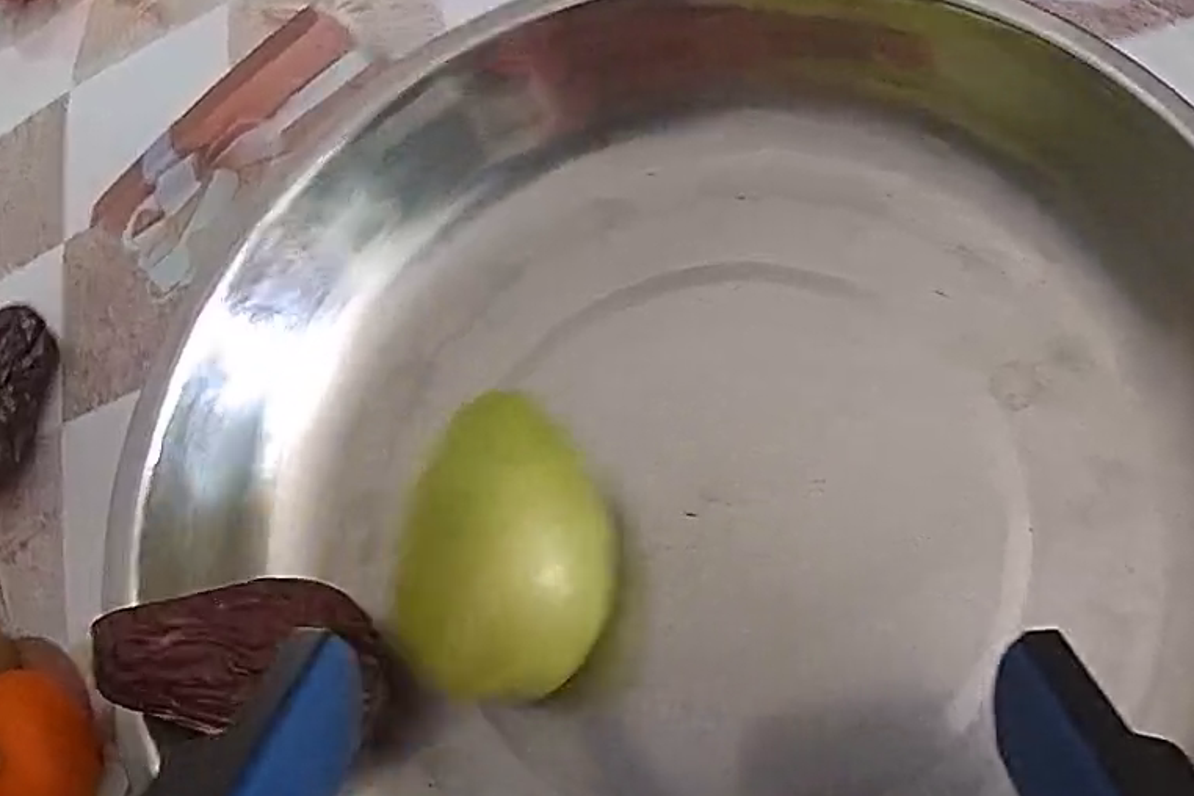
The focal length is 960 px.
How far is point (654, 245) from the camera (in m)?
0.21
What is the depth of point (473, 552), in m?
0.15
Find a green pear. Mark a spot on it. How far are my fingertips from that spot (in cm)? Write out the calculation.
Where the fingertips would meet: pixel (677, 652), depth ≈ 12.9 cm
Green pear: pixel (503, 566), depth ≈ 15.3 cm
Forward = object depth - fingertip depth = 15.3 - 12.9 = 2.4 cm
Right of the fingertips ≈ -2.8 cm
Down from the fingertips ≈ -0.8 cm
Straight-line distance = sqrt(forward^2 + right^2 + down^2) = sqrt(2.4^2 + (-2.8)^2 + (-0.8)^2) = 3.8 cm
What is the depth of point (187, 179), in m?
0.24
